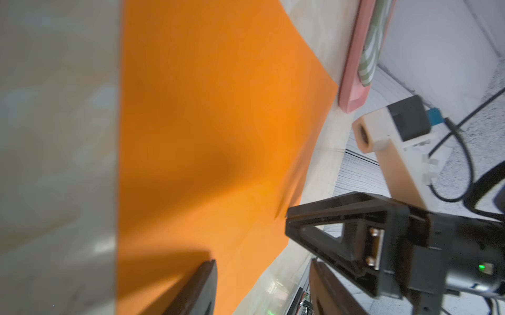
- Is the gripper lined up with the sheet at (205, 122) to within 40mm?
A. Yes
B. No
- B
